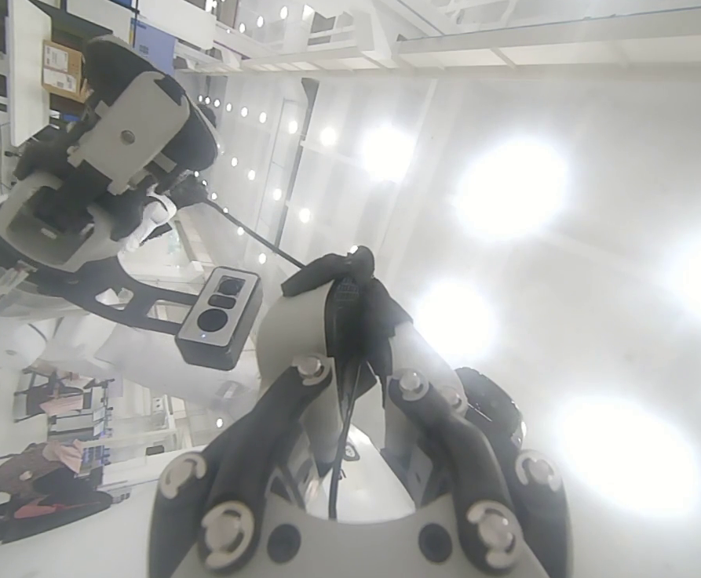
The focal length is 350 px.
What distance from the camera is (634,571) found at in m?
2.476

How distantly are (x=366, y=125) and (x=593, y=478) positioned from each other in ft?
15.481

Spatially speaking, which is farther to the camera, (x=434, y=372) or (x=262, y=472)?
(x=434, y=372)

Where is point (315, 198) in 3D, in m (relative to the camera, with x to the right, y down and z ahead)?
(-0.522, -1.426, 5.566)

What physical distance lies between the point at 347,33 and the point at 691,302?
509.7cm

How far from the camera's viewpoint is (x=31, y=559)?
0.330m

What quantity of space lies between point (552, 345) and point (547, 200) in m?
1.271

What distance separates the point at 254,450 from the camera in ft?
0.240

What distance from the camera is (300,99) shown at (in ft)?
19.464

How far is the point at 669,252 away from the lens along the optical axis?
2.309m

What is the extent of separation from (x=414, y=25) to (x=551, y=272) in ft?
11.104

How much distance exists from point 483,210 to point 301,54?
4040 mm

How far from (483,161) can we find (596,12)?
131.8cm

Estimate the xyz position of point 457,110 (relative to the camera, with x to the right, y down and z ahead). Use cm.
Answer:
(117.9, -194.4, 378.5)

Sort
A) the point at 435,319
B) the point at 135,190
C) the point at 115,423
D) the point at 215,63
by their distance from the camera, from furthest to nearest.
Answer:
1. the point at 215,63
2. the point at 115,423
3. the point at 435,319
4. the point at 135,190

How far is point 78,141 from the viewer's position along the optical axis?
0.158m

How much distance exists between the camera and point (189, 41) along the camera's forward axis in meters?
5.695

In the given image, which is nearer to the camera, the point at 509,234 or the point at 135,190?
the point at 135,190

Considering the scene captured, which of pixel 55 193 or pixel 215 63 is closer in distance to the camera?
pixel 55 193

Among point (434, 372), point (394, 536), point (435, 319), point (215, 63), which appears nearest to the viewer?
point (394, 536)

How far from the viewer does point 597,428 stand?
2662mm

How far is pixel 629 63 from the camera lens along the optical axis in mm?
2528

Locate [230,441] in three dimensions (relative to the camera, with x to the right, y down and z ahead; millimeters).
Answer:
(-25, 33, 76)
